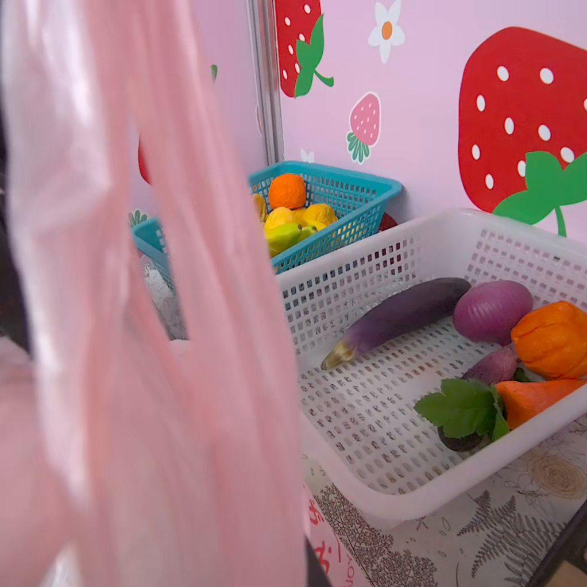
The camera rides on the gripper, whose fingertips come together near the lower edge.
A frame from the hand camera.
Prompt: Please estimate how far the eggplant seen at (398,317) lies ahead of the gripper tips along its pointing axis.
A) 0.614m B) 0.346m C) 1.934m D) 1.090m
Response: B) 0.346m

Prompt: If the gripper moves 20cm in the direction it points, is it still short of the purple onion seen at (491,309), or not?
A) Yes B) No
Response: A) Yes

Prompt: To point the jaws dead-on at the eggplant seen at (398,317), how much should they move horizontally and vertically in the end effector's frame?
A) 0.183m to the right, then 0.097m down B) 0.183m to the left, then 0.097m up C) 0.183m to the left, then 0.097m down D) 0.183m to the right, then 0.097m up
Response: A) 0.183m to the right, then 0.097m down

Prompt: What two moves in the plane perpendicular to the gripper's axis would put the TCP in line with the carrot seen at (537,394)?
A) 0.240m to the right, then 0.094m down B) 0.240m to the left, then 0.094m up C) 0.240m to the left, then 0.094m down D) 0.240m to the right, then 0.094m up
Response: A) 0.240m to the right, then 0.094m down

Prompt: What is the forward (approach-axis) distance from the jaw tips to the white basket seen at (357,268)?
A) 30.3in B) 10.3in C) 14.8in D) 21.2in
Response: C) 14.8in

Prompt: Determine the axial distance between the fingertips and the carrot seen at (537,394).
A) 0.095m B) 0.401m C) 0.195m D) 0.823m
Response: C) 0.195m

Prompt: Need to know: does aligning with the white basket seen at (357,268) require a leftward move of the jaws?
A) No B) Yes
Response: A) No

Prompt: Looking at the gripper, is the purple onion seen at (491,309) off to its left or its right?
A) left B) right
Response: B) right

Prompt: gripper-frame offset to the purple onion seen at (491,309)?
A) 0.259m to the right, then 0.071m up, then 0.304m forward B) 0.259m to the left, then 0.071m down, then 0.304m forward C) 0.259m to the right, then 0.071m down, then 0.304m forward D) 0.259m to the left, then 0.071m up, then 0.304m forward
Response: C) 0.259m to the right, then 0.071m down, then 0.304m forward

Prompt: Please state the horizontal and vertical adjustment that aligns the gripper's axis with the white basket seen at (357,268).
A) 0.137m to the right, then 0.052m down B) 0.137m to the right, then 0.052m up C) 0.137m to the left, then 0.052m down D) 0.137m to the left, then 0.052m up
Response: A) 0.137m to the right, then 0.052m down

